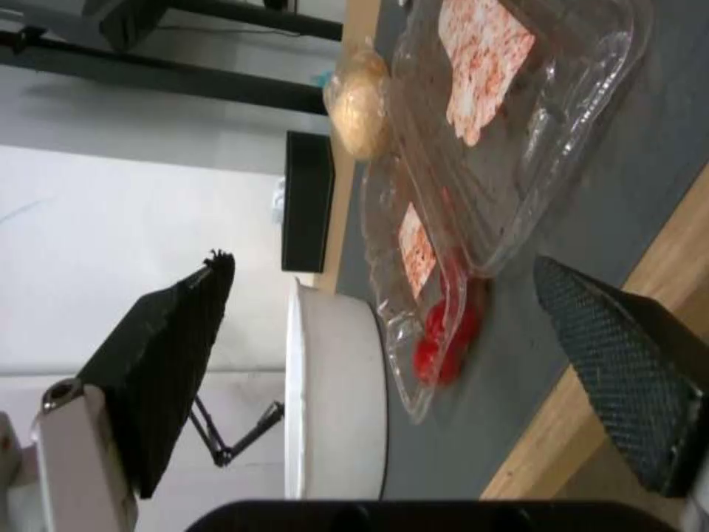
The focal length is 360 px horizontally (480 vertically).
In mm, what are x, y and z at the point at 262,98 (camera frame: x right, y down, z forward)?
(-226, -301, 889)

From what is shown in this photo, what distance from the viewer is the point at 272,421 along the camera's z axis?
1.013 meters

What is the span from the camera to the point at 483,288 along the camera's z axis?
213 mm

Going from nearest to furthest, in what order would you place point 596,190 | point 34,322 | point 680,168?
point 680,168
point 596,190
point 34,322

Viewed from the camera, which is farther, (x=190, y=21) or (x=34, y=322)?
(x=190, y=21)

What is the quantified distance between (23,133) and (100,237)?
0.203 metres

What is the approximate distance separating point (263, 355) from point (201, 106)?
1.869ft

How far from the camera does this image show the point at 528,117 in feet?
0.594

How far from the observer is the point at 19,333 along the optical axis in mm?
931

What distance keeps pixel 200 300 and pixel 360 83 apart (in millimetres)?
323

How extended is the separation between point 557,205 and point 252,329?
1.000 meters

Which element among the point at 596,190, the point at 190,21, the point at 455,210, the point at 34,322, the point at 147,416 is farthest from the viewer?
the point at 190,21

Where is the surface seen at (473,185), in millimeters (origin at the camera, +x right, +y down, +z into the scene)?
(75, -36, 227)

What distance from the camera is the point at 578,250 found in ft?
0.497

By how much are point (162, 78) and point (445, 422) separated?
83.9cm

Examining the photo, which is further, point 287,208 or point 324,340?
point 287,208

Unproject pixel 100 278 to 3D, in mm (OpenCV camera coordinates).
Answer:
(-632, 32, 894)

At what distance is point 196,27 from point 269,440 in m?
1.018

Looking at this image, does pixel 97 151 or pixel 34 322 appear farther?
pixel 34 322

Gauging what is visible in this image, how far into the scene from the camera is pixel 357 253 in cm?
51.0

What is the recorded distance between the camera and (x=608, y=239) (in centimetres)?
13.9

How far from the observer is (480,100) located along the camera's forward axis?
21.3 centimetres

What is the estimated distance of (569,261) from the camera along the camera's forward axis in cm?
15.6
